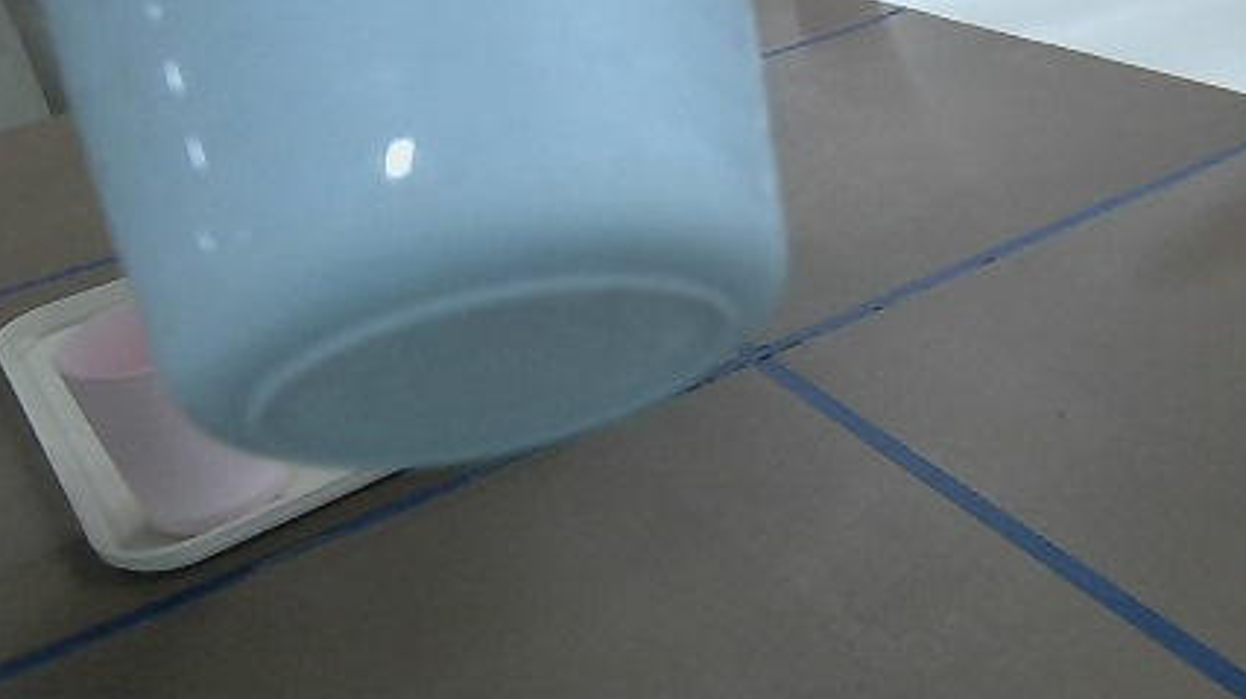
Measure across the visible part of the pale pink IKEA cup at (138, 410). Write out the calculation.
Actual size: about 10.0 cm
Edges: (67, 335), (238, 516)
Apparent size = sqrt((238 - 67)^2 + (516 - 335)^2) = 249 px
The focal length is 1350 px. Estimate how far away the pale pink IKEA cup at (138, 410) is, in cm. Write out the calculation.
Depth = focal length * actual size / apparent size = 1350 * 10.0 / 249 = 54.2 cm
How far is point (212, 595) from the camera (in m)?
0.521
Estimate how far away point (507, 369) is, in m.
0.134
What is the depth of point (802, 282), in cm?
69.7
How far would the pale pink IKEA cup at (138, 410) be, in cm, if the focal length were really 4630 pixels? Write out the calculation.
Depth = focal length * actual size / apparent size = 4630 * 10.0 / 249 = 185.9 cm
